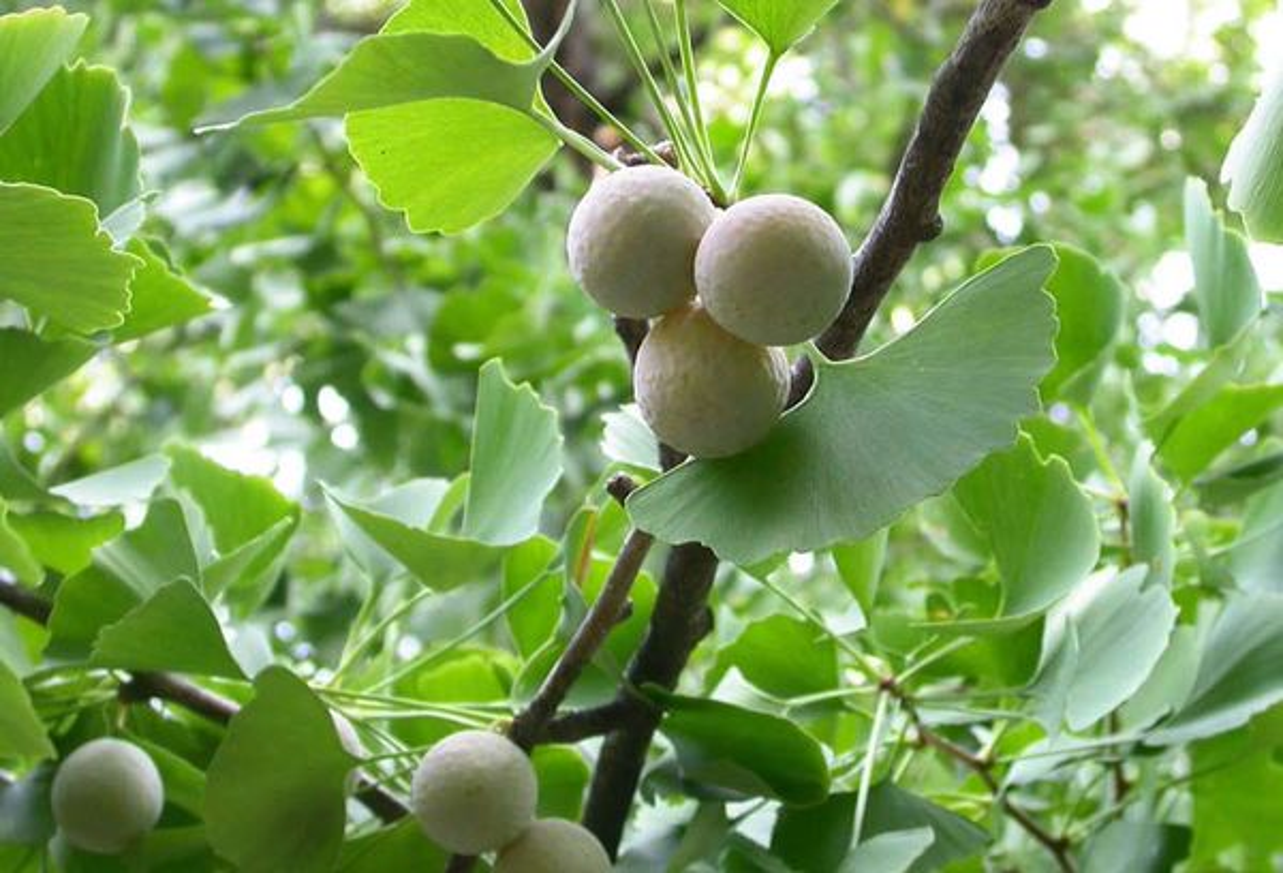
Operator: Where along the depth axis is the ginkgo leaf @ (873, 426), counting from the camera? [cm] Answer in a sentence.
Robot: From the viewpoint of this photo, the ginkgo leaf @ (873, 426) is 39.5 cm away.
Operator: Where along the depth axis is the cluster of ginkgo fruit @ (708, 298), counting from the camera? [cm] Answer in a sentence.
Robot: From the viewpoint of this photo, the cluster of ginkgo fruit @ (708, 298) is 37.9 cm away.
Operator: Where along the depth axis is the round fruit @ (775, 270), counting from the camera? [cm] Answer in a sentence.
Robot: From the viewpoint of this photo, the round fruit @ (775, 270) is 37.2 cm away.
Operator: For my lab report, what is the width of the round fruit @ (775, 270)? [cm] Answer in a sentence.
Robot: The round fruit @ (775, 270) measures 2.4 cm across.
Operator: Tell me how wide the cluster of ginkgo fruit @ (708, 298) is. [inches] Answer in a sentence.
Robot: The breadth of the cluster of ginkgo fruit @ (708, 298) is about 1.8 in.
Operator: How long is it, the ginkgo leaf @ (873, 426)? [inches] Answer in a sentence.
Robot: The span of the ginkgo leaf @ (873, 426) along its longest direction is 2.8 in.
